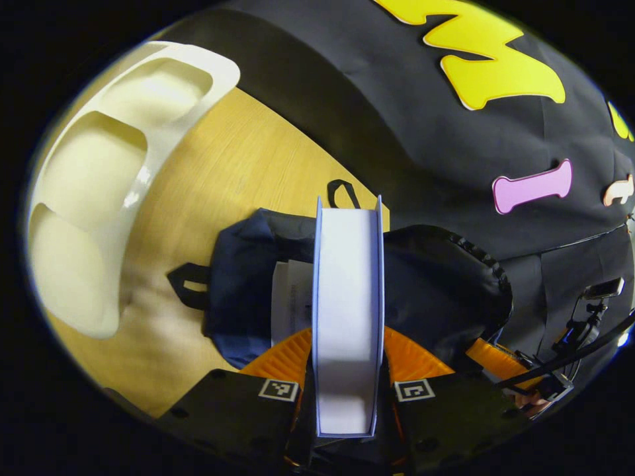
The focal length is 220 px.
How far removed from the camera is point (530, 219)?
0.379 m

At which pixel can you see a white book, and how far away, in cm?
(290, 297), 28.6 cm

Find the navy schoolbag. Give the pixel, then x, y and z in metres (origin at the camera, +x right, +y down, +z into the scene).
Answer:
(239, 277), at (-0.104, 0.058, 0.259)

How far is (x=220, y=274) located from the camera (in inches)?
9.57

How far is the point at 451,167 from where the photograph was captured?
387 mm

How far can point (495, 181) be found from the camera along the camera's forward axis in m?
0.360

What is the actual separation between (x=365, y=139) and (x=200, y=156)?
1.104ft

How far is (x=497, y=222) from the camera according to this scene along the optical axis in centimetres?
47.5

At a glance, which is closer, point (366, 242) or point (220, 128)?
point (366, 242)

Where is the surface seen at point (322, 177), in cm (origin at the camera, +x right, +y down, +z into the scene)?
(0.8, -15.6, 45.9)

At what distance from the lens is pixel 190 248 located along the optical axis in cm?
24.2

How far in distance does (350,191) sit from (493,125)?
0.396 m

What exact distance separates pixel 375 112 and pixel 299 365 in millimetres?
440

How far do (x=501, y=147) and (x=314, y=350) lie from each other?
1.692ft

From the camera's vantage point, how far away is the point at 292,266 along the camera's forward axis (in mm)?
301

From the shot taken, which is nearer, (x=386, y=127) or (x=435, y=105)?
(x=435, y=105)

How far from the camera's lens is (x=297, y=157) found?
40.8cm

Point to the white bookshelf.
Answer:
(94,178)

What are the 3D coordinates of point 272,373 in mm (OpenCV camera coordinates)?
(-26, 74, 81)

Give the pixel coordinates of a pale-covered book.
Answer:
(346, 297)
